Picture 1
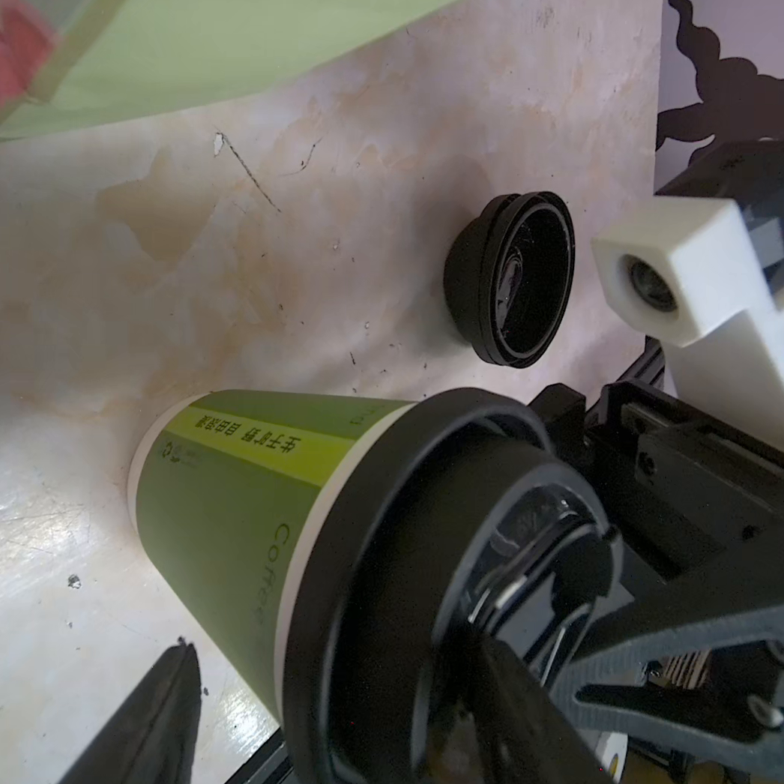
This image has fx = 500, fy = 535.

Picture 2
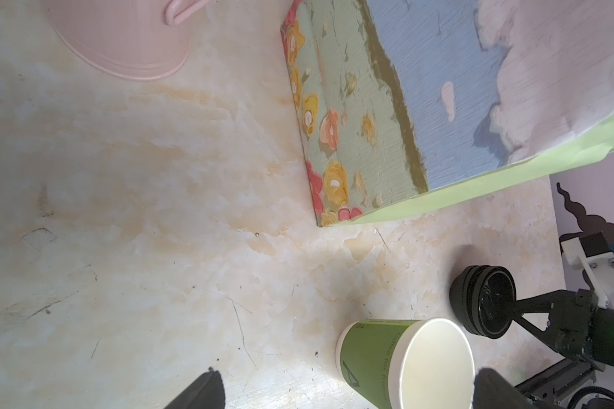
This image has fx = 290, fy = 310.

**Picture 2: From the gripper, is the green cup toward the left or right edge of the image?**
right

